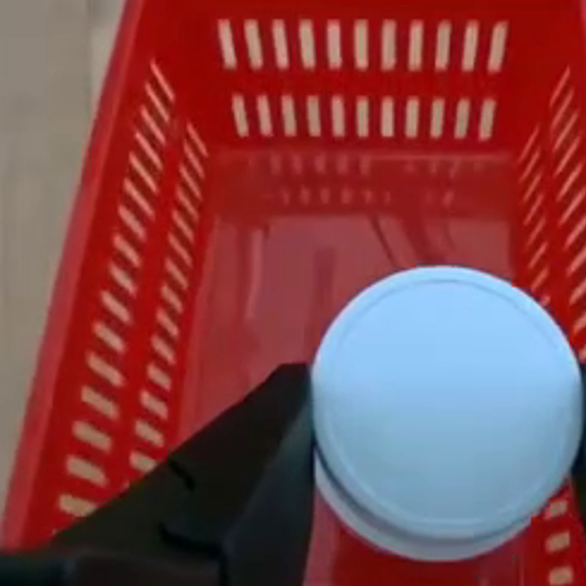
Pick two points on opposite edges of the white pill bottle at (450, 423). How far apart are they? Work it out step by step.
Real size ≈ 3.6 cm
Edge pixels: (431, 269), (467, 558)
Apparent size = √((467 − 431)² + (558 − 269)²) = 291 px
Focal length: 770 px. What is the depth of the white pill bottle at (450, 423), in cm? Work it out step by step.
Distance = focal length × real size ÷ apparent size = 770 × 3.6 ÷ 291 = 9.5 cm
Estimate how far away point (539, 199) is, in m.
0.203
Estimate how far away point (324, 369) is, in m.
0.097
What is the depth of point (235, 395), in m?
0.196
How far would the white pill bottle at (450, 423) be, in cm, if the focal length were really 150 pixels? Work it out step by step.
Distance = focal length × real size ÷ apparent size = 150 × 3.6 ÷ 291 = 1.9 cm
